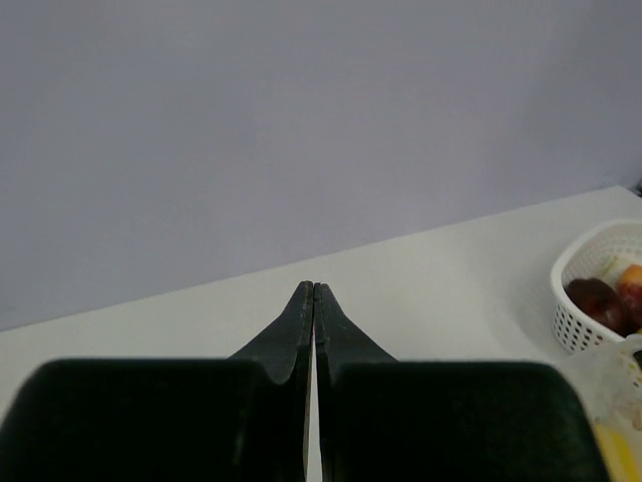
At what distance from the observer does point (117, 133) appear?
436 millimetres

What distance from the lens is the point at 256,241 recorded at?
23.05 inches

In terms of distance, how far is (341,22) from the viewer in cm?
42.9

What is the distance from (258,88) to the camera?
448 mm

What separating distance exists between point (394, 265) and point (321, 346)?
54.7 cm

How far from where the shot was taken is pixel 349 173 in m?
0.56

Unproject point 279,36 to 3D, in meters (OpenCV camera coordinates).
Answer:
(-0.047, -0.225, 0.421)

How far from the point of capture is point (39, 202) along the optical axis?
1.507ft

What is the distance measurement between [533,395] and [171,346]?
0.56 m

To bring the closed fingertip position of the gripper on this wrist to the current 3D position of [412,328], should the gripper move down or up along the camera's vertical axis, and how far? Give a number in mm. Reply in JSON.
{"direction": "down", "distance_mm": 94}

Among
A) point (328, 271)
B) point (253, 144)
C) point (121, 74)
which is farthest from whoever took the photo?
point (328, 271)

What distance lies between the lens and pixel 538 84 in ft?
1.81

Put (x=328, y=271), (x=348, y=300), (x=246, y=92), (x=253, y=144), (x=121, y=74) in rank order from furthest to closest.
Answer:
(x=328, y=271) > (x=348, y=300) > (x=253, y=144) > (x=246, y=92) > (x=121, y=74)

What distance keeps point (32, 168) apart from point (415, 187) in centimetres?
50.0

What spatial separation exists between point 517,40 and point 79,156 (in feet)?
1.82

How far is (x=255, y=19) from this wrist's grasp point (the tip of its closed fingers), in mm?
366

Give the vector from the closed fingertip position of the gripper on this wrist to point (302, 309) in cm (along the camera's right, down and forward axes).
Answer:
(-0.4, 0.0, -3.5)

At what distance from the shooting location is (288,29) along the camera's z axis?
1.373 feet

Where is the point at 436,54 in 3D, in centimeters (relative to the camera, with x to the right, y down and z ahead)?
(14.2, -23.6, 48.2)

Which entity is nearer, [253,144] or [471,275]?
[253,144]

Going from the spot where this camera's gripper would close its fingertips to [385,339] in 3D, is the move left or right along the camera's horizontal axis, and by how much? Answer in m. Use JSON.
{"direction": "right", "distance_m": 0.085}

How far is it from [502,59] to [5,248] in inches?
26.78

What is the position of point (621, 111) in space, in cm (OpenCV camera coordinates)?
(48.4, -21.5, 62.7)

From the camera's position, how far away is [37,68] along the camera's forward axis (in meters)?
0.38

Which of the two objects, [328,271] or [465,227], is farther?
[465,227]

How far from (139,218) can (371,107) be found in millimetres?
334

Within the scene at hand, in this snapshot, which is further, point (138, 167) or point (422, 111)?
point (422, 111)
